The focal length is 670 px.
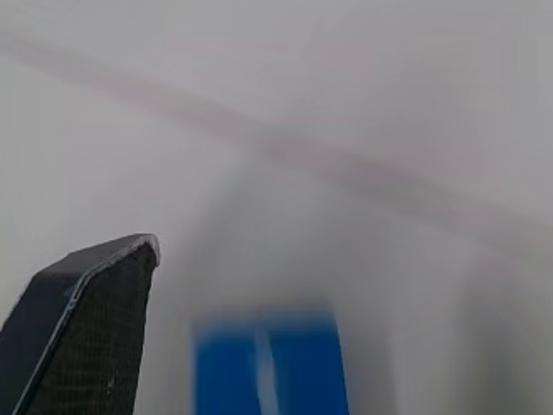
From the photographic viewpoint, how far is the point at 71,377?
0.068 metres

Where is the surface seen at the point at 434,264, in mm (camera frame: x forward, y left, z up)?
(151, -36, -13)

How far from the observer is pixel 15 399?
0.194 feet

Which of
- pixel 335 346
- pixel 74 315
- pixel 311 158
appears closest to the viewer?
pixel 74 315

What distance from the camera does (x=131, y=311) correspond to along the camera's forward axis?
91mm

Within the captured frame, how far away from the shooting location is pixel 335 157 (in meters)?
0.173

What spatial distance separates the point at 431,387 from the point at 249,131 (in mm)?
84

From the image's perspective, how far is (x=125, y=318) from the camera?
0.087 m

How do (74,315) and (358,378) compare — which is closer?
(74,315)

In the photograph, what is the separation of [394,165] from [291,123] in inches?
1.20

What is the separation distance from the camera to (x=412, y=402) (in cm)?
12.8

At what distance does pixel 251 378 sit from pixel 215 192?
0.063 meters

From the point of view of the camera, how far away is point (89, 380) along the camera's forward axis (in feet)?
0.239

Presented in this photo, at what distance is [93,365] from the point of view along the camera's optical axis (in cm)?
7.4

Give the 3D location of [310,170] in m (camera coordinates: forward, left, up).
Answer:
(0.171, -0.009, 0.010)

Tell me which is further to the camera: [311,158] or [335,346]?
[311,158]

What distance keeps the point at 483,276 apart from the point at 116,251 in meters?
0.091

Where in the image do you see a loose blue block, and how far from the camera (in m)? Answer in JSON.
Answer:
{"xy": [274, 393], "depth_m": 0.115}
